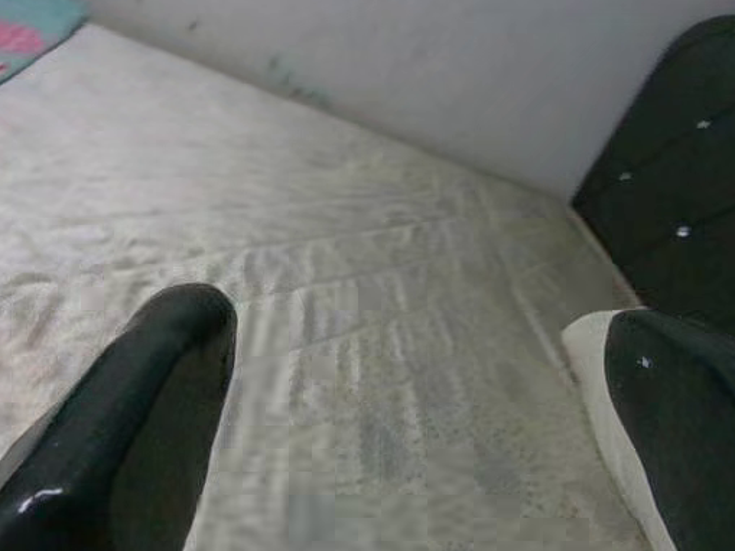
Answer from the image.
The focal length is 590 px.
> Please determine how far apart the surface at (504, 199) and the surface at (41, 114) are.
93.6 cm
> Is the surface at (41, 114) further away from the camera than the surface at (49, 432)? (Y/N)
Y
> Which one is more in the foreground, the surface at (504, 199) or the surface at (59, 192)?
the surface at (59, 192)
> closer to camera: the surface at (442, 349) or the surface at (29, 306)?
the surface at (29, 306)
